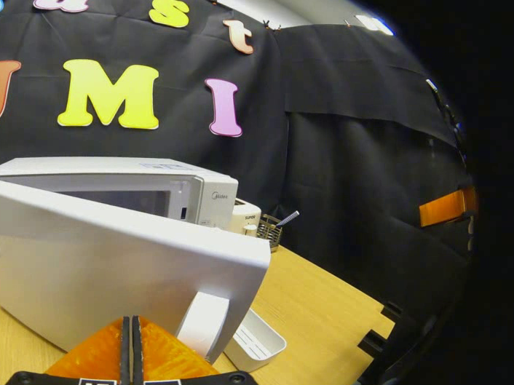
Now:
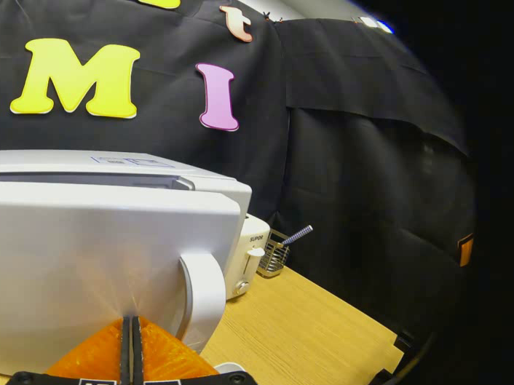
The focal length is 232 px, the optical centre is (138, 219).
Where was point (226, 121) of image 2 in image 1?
[231, 128]
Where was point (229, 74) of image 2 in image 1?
[233, 87]
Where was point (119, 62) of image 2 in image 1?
[142, 81]
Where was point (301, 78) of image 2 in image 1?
[298, 85]
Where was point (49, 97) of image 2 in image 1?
[89, 112]
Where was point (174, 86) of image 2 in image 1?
[188, 100]
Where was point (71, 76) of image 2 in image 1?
[105, 94]
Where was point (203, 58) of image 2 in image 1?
[211, 73]
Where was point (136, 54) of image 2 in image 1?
[155, 73]
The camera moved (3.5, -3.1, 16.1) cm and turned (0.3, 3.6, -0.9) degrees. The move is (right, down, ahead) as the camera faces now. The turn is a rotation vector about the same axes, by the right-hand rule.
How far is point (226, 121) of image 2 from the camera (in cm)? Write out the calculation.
Match in image 1: (231, 128)
Lens distortion: too large to triangulate
Depth by eye ≈ 68.4 cm
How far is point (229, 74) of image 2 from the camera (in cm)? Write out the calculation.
Match in image 1: (233, 87)
Lens distortion: too large to triangulate
Depth by eye ≈ 63.4 cm
